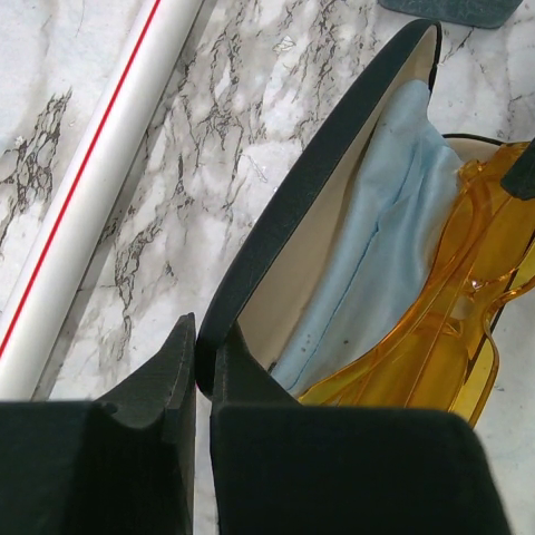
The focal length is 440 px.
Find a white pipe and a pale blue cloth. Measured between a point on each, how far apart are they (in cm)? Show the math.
White pipe: at (38, 305), depth ≈ 18.4 cm
Pale blue cloth: at (404, 192), depth ≈ 18.1 cm
Gap in the image plane ≈ 16.1 cm
Depth gap = 18.4 - 18.1 = 0.3 cm
Straight-line distance = √(gap in the image plane² + depth gap²) = √(16.1² + 0.3²) = 16.1 cm
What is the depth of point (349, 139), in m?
0.13
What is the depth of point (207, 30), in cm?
23.2
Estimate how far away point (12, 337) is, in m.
0.18
